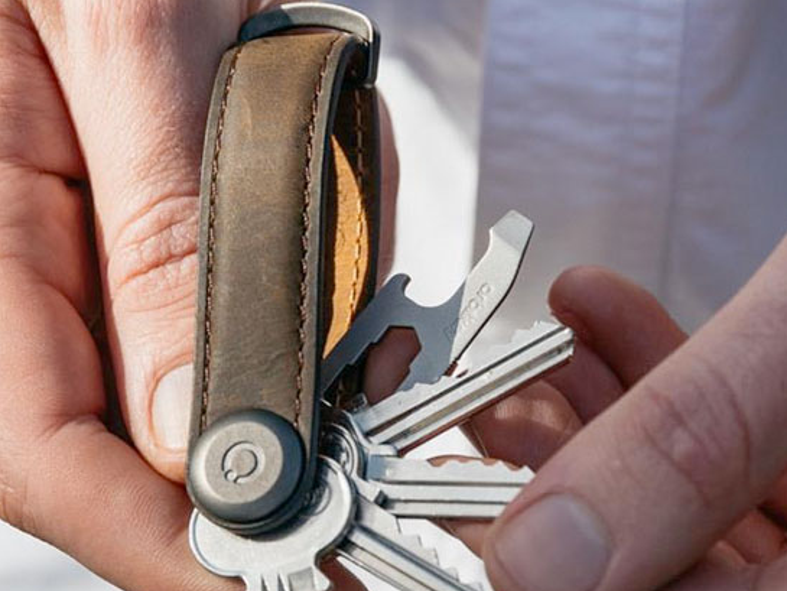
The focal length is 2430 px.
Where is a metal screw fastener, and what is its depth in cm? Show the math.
Location: (246, 470)
Edge pixels: (212, 520), (280, 416)
Apparent size = √((280 - 212)² + (520 - 416)²) = 124 px
Real size ≈ 2.1 cm
Distance from the camera = focal length · real size / apparent size = 2430 · 2.1 / 124 = 41.2 cm
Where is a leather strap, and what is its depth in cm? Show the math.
Location: (282, 253)
Edge pixels: (240, 529), (314, 9)
Apparent size = √((314 - 240)² + (529 - 9)²) = 525 px
Real size ≈ 9.0 cm
Distance from the camera = focal length · real size / apparent size = 2430 · 9.0 / 525 = 41.7 cm
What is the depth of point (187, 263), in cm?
42.2
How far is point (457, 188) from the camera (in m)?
0.53
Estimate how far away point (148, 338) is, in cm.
42.2
